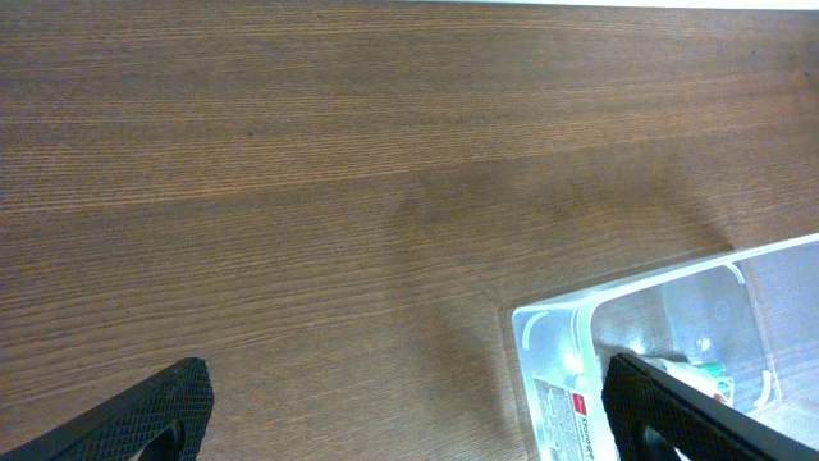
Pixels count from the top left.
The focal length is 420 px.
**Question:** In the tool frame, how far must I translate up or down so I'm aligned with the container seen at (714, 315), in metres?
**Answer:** Down 0.184 m

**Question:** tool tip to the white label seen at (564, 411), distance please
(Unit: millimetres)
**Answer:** 225 mm

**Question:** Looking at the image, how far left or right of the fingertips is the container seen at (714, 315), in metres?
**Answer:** Right 0.303 m

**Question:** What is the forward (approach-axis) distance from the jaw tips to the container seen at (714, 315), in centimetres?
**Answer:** 26.3 cm

